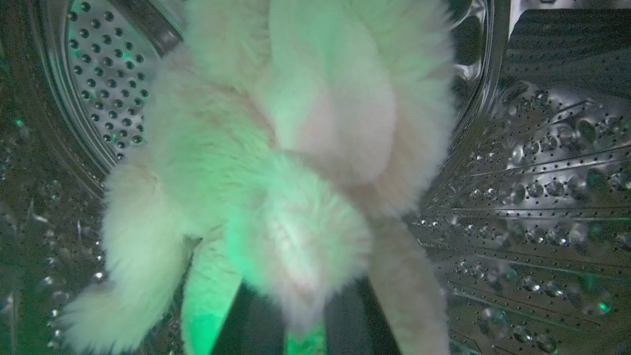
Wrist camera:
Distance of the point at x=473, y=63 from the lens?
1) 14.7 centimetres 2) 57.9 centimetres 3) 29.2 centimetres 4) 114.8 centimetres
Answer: 3
